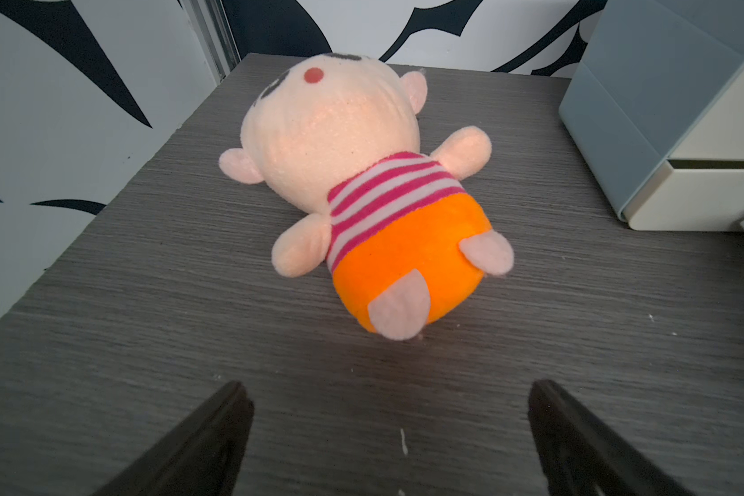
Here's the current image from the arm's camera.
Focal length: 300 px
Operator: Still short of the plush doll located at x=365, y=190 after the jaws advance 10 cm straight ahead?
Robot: No
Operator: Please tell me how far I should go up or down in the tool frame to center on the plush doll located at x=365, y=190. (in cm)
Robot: 3.7 cm up
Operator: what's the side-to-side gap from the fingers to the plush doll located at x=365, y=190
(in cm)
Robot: 0.8 cm to the left
